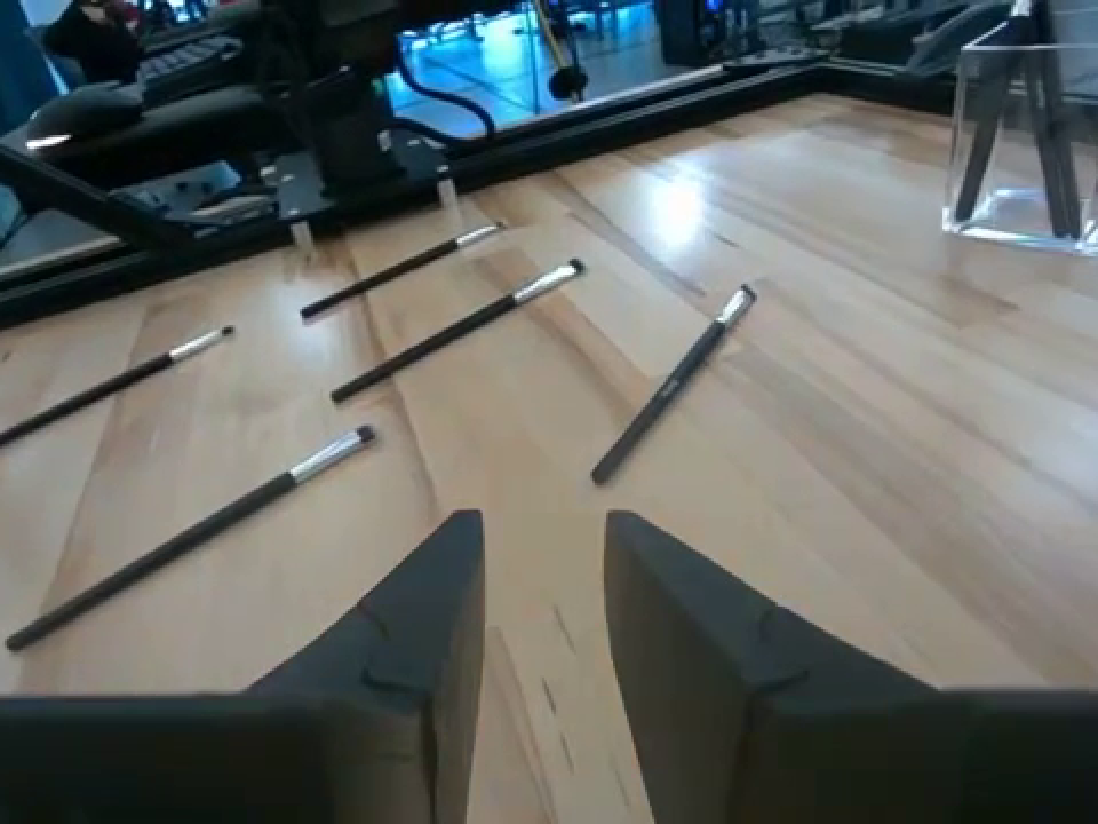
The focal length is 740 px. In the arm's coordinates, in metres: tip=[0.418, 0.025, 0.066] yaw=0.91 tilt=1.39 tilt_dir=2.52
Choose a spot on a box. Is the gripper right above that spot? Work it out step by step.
Box: pixel (1078, 138)
Going straight down, the gripper lands: below the picture
Error right in the picture ≈ 0.213 m
Error up in the picture ≈ 0.205 m
Picture right, in the arm's axes = (cos(yaw), sin(yaw)) = (cos(0.91), sin(0.91)) = (0.614, 0.790)
Picture up, in the arm's axes = (-sin(yaw), cos(yaw)) = (-0.790, 0.614)
Move = error right × picture right + error up × picture up = 0.213 × (0.614, 0.790) + 0.205 × (-0.790, 0.614) = (-0.031, 0.294) m
Target = tip + move = (0.418, 0.025) + (-0.031, 0.294) = (0.387, 0.319) m
Distance to move = √((-0.031)² + 0.294²) = 0.296 m
Lined up (within 0.02 m)? 0.296 ≥ 0.02, so no
